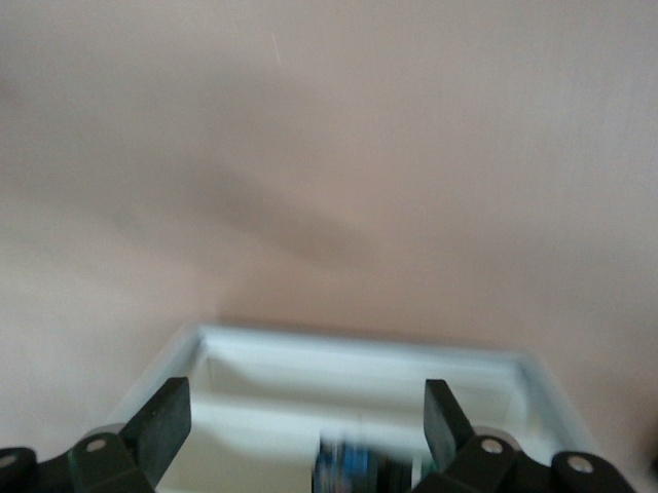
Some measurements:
<question>Give me the depth of the point at (394, 29). Report lengths in cm.</question>
<answer>It's about 24.2 centimetres away.</answer>
<question>Determine the distance from the white drawer near (370, 348) to the point at (633, 261). Report lengths in cm.</question>
<answer>Roughly 19.5 centimetres in a straight line.</answer>
<question>If I'm looking through this camera, how far away is the point at (328, 253) (cm)?</question>
<answer>30.4 centimetres.</answer>
<question>Work out how far the white drawer near (370, 348) is from the camera's viewpoint. Report lengths in cm.</question>
<answer>Roughly 31.0 centimetres.</answer>
<question>Tell me if the point at (479, 355) is nearer to the camera than 70 centimetres.</question>
<answer>yes</answer>
